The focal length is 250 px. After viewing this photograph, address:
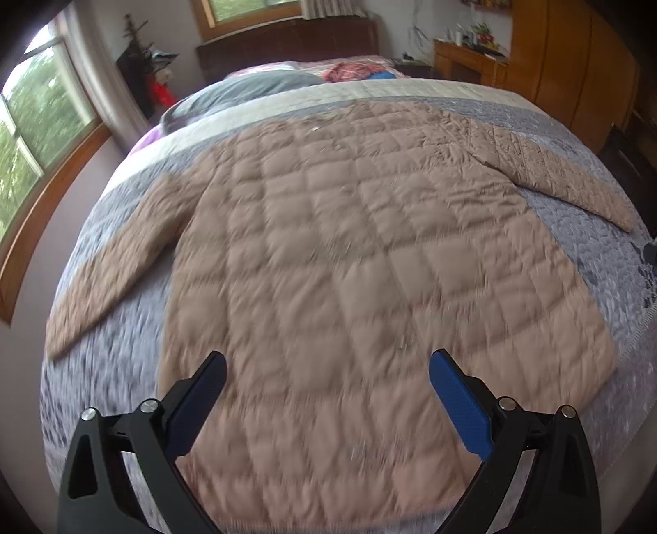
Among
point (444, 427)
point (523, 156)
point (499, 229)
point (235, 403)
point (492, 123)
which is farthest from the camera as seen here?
point (492, 123)

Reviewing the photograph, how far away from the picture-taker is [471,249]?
0.224 m

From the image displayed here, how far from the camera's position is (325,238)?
250 mm

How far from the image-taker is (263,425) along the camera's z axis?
17.0 centimetres

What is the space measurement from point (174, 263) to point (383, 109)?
42.8cm

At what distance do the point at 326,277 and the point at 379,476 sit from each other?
0.573 feet

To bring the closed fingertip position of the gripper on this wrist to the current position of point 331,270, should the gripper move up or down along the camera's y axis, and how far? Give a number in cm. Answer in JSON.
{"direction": "up", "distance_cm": 4.3}

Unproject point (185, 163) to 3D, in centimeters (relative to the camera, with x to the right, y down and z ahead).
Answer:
(-29.0, -23.9, 41.9)

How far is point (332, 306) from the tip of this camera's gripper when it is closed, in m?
0.083

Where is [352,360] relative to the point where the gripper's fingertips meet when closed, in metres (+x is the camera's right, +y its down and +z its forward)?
(0.020, 0.028, 0.058)

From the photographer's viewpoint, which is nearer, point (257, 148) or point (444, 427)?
point (444, 427)

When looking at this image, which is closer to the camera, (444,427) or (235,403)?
(444,427)

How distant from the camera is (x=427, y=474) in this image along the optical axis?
0.441ft

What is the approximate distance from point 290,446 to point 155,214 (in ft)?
1.094

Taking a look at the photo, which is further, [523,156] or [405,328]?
[523,156]

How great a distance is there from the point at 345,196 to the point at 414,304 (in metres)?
0.148

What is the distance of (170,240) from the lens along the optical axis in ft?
0.923

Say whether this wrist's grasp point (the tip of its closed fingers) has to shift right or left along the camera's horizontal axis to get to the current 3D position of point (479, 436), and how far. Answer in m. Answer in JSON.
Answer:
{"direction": "right", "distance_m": 0.050}

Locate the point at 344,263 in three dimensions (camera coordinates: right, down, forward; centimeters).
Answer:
(1.6, -1.5, 23.3)

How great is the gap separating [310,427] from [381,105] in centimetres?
51.1

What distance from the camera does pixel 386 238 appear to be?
24.1 centimetres

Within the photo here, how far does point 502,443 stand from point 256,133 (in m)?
0.481

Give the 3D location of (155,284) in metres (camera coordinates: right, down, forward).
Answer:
(-0.222, 0.007, 0.271)

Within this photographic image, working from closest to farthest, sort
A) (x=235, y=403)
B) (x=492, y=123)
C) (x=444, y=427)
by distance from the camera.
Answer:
(x=444, y=427) → (x=235, y=403) → (x=492, y=123)

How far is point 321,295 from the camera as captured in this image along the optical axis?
218 millimetres

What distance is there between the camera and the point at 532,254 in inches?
8.25

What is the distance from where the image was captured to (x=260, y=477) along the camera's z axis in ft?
0.487
